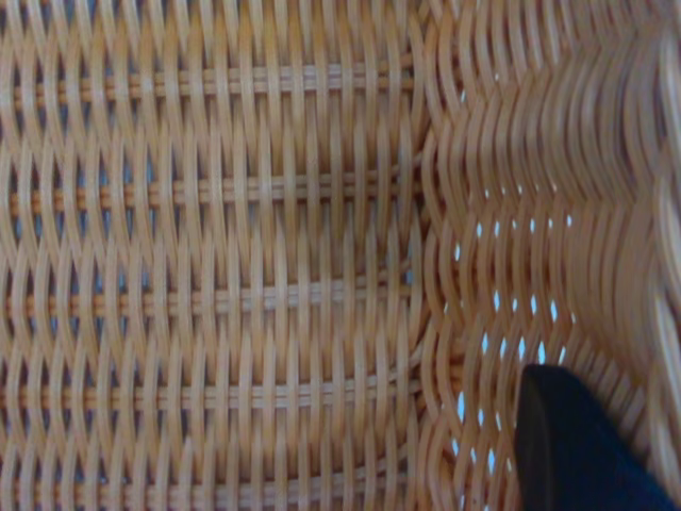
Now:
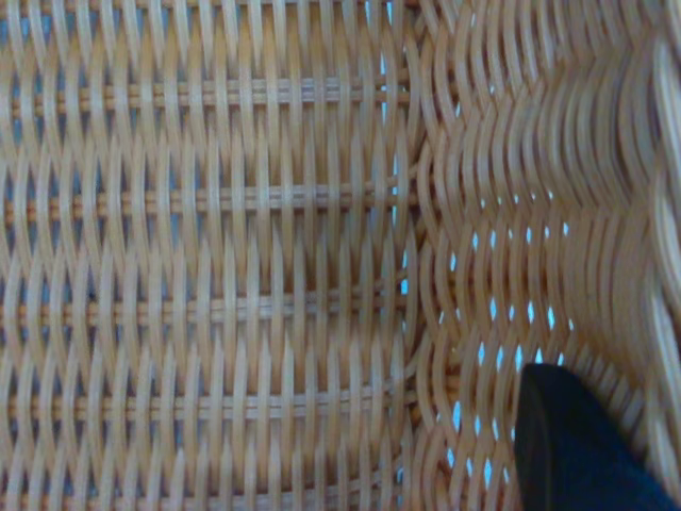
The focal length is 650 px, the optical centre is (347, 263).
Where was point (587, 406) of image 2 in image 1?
on the gripper
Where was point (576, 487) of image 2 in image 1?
on the gripper
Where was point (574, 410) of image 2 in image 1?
on the gripper
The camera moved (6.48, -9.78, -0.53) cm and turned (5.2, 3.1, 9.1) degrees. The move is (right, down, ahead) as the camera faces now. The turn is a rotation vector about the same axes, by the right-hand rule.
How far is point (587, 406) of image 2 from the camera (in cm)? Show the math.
In image 1: it moves with the camera, so can't triangulate
Depth by eye ≈ 10.7 cm
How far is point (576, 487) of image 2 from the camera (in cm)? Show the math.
In image 1: it moves with the camera, so can't triangulate
Depth by eye ≈ 8.6 cm
